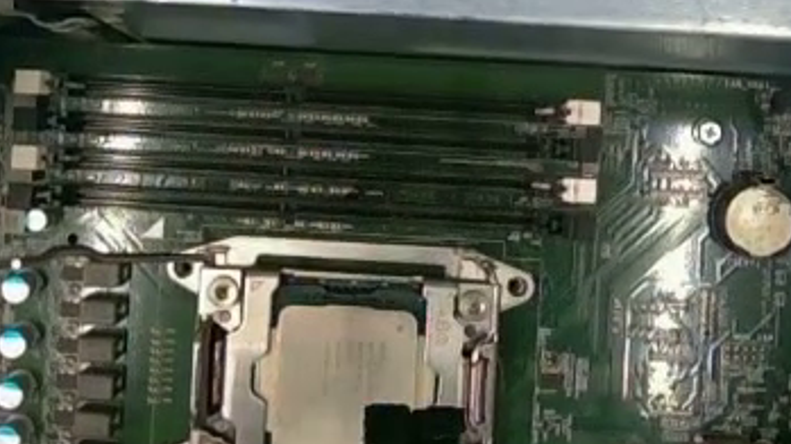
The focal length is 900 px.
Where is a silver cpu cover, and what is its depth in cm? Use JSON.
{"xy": [316, 327], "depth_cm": 24.5}
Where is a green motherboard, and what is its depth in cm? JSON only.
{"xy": [7, 191], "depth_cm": 25.4}
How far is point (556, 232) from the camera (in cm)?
24.2
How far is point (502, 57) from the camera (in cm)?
25.0
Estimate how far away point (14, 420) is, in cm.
25.1
